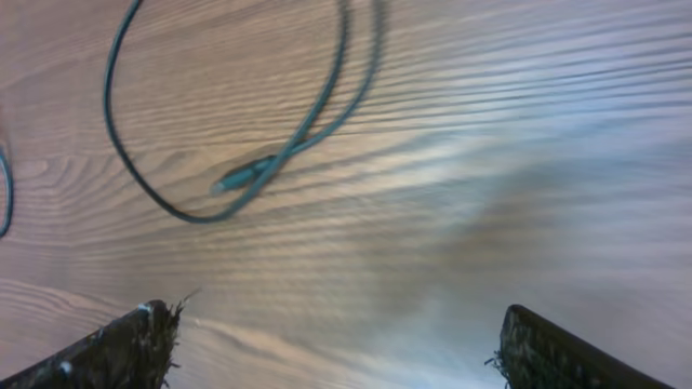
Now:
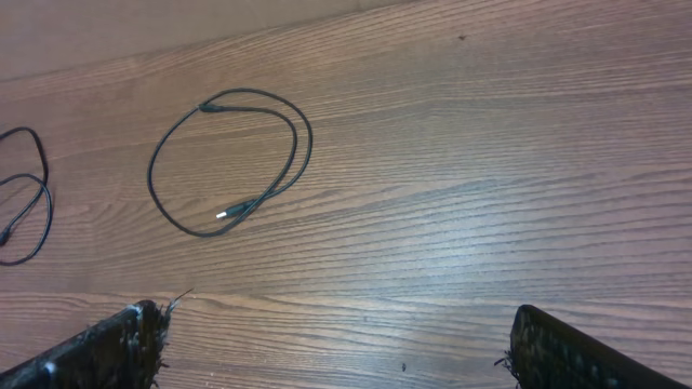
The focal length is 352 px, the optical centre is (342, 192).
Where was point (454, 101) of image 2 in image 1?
out of view
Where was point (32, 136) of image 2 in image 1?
out of view
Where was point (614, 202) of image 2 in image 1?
out of view
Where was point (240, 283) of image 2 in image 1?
[265, 313]
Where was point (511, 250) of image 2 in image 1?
out of view
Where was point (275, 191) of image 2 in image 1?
[311, 138]
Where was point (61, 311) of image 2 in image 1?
[46, 312]
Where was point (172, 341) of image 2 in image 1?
[177, 386]
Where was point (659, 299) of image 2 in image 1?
out of view
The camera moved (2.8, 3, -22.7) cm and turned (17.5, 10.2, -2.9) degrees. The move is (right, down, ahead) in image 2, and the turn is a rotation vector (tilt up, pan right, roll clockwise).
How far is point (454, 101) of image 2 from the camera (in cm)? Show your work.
Same point in image 1: out of view, so can't triangulate
Depth by eye ≈ 40.3 cm
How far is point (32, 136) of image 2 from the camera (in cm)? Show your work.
Same point in image 1: out of view, so can't triangulate
Depth by eye ≈ 58.0 cm
